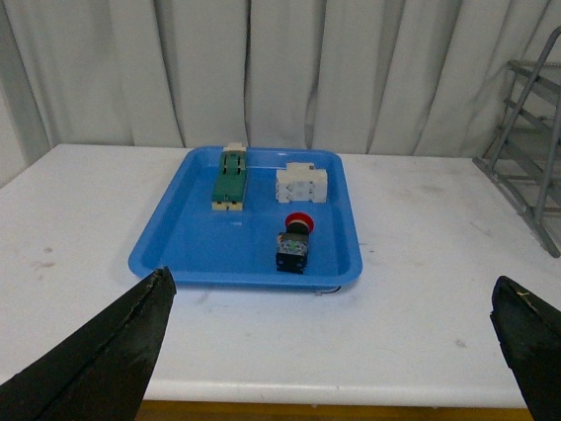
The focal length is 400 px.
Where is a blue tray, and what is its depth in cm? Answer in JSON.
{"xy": [222, 243], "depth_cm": 51.8}
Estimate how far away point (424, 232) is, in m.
0.555
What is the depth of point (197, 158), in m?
0.679
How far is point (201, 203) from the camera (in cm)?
59.8
